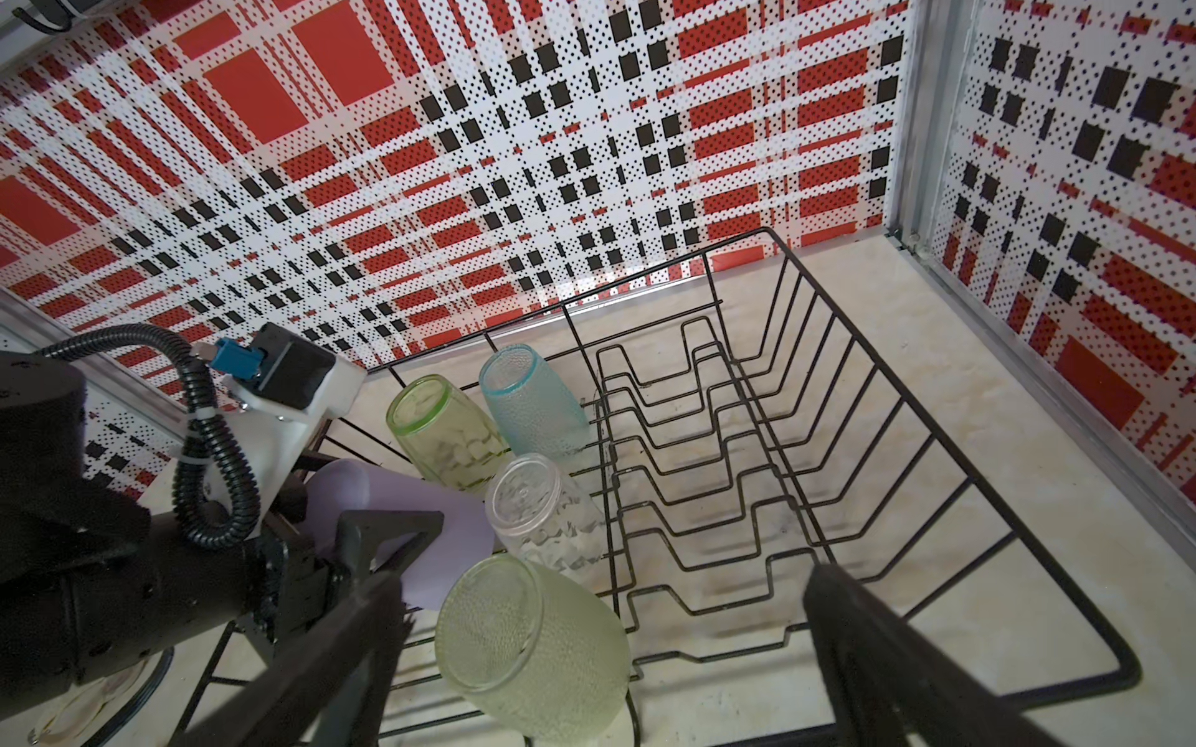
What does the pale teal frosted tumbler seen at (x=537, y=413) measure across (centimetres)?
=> That'd be about 6.5cm.
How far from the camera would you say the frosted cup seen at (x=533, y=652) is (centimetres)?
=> 18.4cm.
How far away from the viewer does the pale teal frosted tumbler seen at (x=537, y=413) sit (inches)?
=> 13.7in or so.
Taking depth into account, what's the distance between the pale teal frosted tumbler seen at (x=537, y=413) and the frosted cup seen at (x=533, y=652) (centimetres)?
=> Around 18.4cm, point to point.
